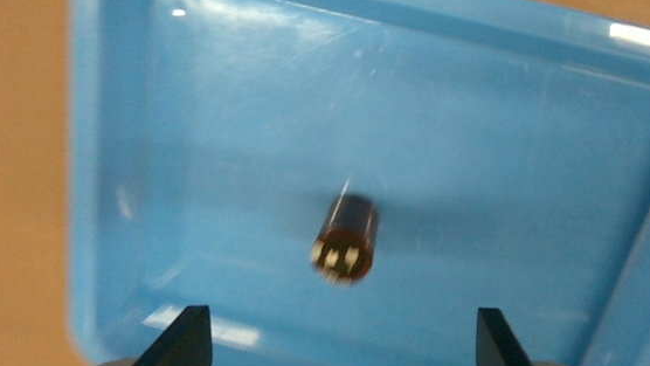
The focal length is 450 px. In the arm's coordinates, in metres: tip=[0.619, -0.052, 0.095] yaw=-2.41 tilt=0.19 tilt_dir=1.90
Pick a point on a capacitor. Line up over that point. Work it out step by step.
Capacitor: pixel (344, 236)
Going straight down, the gripper lands at: (358, 261)
Error right in the image ≈ -0.006 m
Error up in the image ≈ 0.012 m
Image right, in the arm's axes = (cos(yaw), sin(yaw)) = (cos(-2.41), sin(-2.41)) = (-0.744, -0.668)
Image up, in the arm's axes = (-sin(yaw), cos(yaw)) = (0.668, -0.744)
Move = error right × image right + error up × image up = -0.006 × (-0.744, -0.668) + 0.012 × (0.668, -0.744) = (0.012, -0.005) m
Goal = tip + move = (0.619, -0.052) + (0.012, -0.005) = (0.631, -0.057) m
Length of the move = √(0.012² + (-0.005)²) = 0.013 m
Lined up before moving (within 0.02 m)? 0.013 < 0.02, so yes
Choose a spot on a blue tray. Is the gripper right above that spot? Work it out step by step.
Blue tray: pixel (227, 109)
Going straight down, the gripper lands at: (358, 261)
Error right in the image ≈ -0.074 m
Error up in the image ≈ 0.068 m
Image right, in the arm's axes = (cos(yaw), sin(yaw)) = (cos(-2.41), sin(-2.41)) = (-0.744, -0.668)
Image up, in the arm's axes = (-sin(yaw), cos(yaw)) = (0.668, -0.744)
Move = error right × image right + error up × image up = -0.074 × (-0.744, -0.668) + 0.068 × (0.668, -0.744) = (0.100, -0.001) m
Goal = tip + move = (0.619, -0.052) + (0.100, -0.001) = (0.719, -0.053) m
Length of the move = √(0.100² + (-0.001)²) = 0.100 m
Lined up (within 0.02 m)? 0.100 ≥ 0.02, so no
